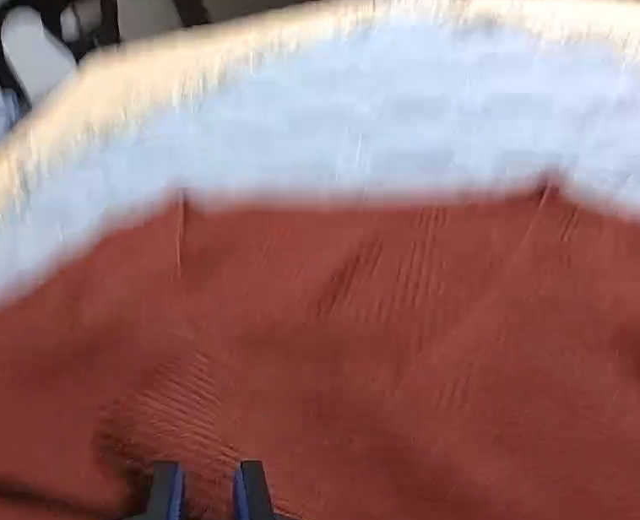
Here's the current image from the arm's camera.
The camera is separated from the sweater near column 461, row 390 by 6 in.
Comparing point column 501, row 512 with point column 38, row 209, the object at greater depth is point column 38, row 209.
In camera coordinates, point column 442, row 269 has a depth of 8 in.
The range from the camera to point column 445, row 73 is 12 in.
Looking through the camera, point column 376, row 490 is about 5 in away.
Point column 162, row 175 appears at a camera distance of 12 in.
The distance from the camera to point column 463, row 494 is 5 in.
